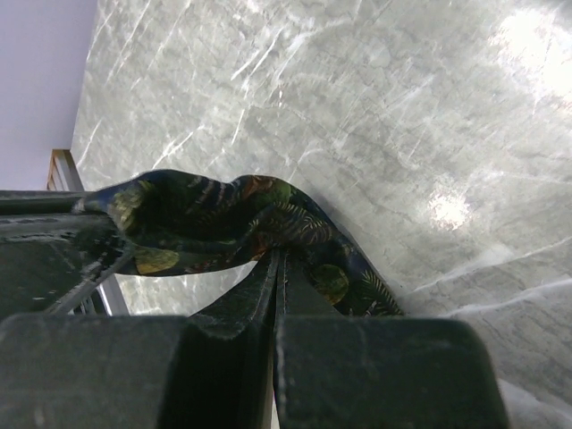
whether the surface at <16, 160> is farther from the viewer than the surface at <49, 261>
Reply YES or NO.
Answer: YES
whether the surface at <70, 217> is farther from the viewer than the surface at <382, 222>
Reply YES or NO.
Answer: NO
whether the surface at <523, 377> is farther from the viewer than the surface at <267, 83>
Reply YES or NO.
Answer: NO
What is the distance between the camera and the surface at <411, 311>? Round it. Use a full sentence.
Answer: The depth at the surface at <411, 311> is 13 centimetres.
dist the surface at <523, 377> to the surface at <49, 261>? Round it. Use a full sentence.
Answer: In the real scene, the surface at <523, 377> and the surface at <49, 261> are separated by 14 centimetres, point to point.
